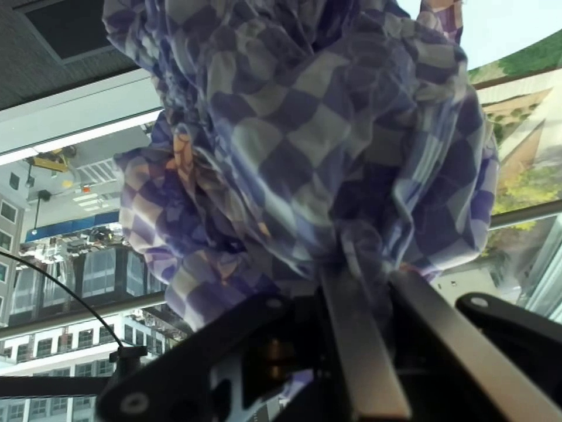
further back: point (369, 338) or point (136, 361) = point (136, 361)
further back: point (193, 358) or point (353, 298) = point (353, 298)
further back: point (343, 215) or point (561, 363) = point (343, 215)
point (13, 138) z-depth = 73.3 inches
